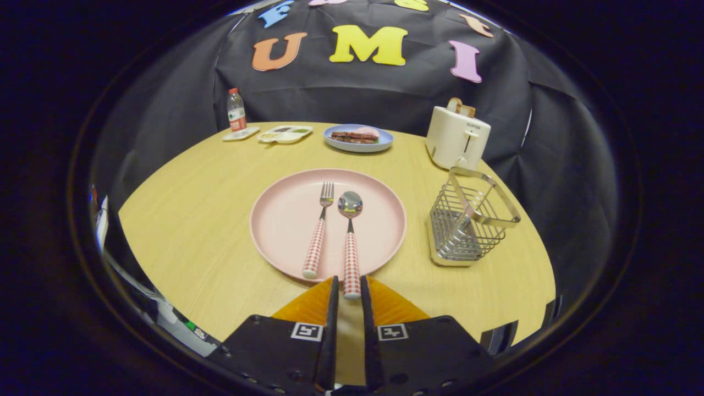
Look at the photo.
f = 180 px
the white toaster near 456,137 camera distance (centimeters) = 34.4
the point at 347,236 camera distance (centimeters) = 20.0
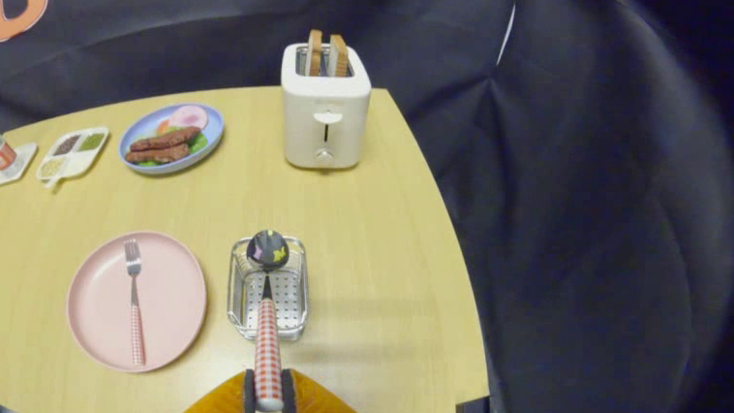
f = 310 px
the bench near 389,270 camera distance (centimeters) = 40.9
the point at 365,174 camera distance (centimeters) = 52.5
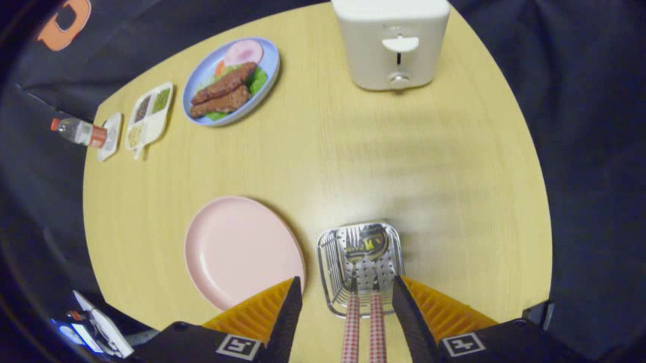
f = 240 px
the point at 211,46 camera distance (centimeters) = 43.6
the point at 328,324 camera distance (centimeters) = 28.3
